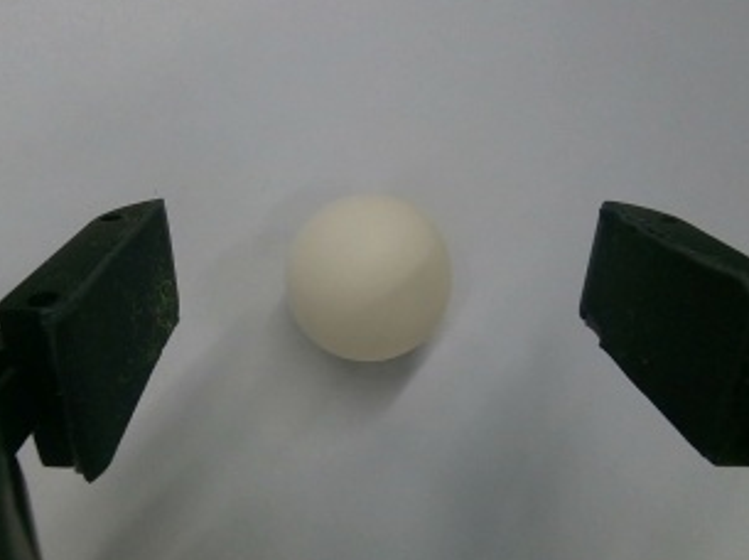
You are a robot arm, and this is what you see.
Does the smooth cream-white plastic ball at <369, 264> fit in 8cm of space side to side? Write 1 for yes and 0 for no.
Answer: 1
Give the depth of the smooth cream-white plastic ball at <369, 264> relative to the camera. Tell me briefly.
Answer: Around 11.2cm.
